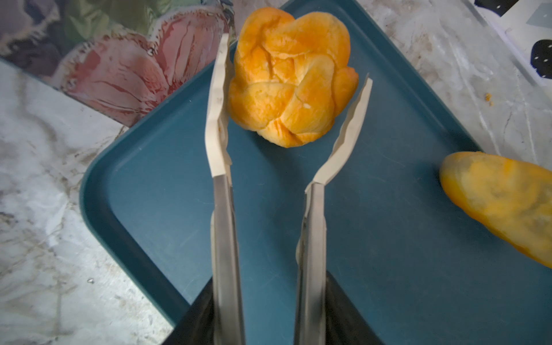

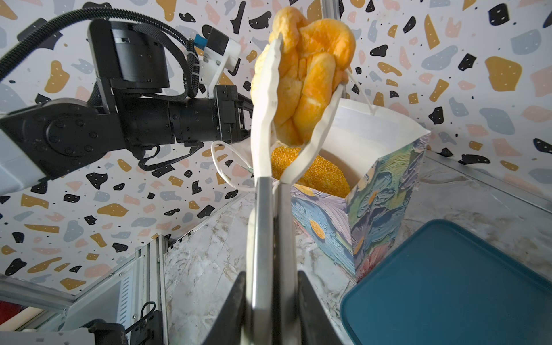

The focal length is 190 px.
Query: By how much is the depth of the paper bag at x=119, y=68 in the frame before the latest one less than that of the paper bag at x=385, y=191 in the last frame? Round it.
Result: 12 centimeters
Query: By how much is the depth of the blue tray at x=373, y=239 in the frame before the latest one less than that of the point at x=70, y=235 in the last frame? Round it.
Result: 33 centimeters
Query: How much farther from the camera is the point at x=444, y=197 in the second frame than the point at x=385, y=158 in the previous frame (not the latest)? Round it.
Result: 23 centimeters
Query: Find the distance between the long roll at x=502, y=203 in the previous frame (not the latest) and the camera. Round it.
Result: about 15 centimeters
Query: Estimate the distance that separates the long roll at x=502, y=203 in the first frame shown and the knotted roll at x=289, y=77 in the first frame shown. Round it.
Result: about 18 centimeters
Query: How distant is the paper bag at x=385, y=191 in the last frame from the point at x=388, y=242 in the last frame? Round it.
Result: about 17 centimeters
